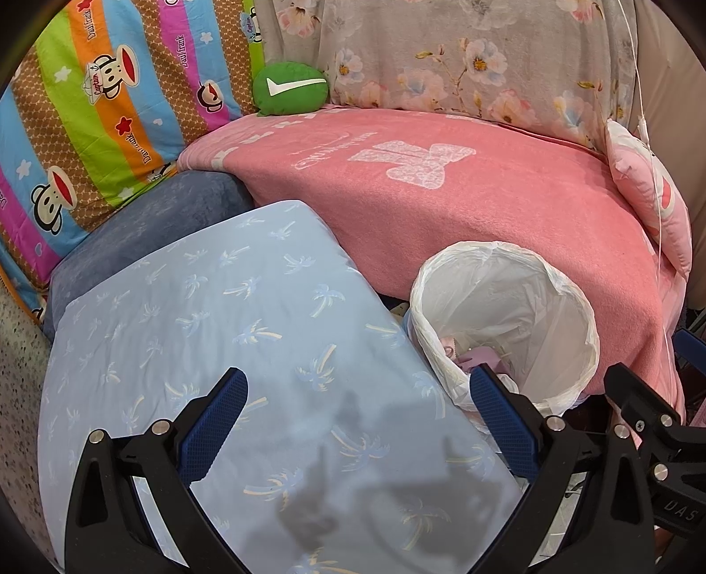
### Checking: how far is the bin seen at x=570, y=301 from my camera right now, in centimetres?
28.8 cm

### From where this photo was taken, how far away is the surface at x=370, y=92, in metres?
0.955 m

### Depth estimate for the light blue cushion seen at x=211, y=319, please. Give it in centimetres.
32.3 cm

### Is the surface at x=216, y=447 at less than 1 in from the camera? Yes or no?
no

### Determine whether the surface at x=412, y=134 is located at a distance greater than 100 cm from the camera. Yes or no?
no

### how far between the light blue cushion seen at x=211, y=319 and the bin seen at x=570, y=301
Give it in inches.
19.1 in

